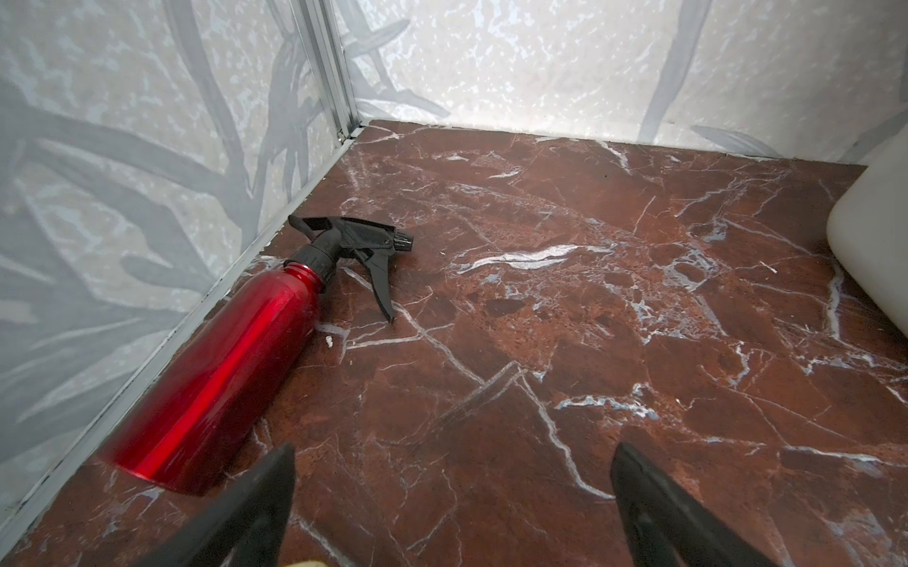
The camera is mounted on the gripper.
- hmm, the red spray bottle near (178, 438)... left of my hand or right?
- Left.
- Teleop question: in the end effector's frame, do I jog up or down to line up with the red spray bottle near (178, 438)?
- Down.
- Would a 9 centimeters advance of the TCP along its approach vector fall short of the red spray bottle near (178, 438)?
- No.
